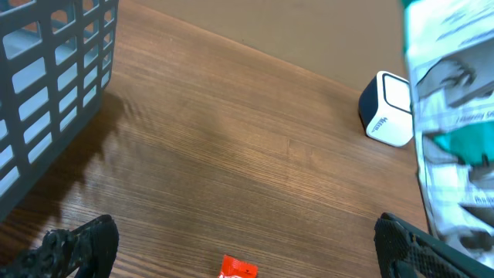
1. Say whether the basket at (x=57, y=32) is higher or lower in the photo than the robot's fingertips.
Higher.
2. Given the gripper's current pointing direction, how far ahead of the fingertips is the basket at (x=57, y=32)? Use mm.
101 millimetres.
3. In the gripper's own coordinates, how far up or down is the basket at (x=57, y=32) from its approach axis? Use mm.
Up 64 millimetres.
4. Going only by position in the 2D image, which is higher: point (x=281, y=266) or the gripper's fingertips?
The gripper's fingertips.
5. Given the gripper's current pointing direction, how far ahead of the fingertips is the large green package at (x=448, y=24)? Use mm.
106 millimetres.
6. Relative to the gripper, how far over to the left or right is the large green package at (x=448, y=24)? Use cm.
Right 13.0 centimetres.
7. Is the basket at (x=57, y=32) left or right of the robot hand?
Left.
